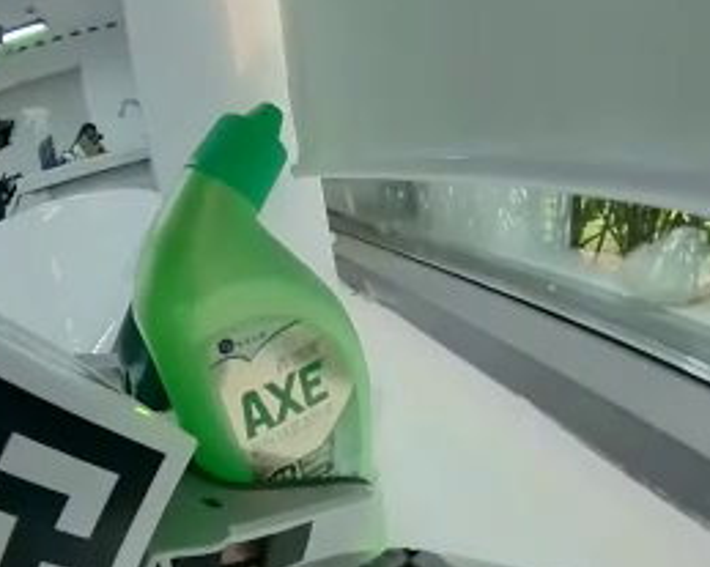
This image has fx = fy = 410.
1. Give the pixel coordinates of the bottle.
242,341
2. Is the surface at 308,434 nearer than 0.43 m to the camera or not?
Yes
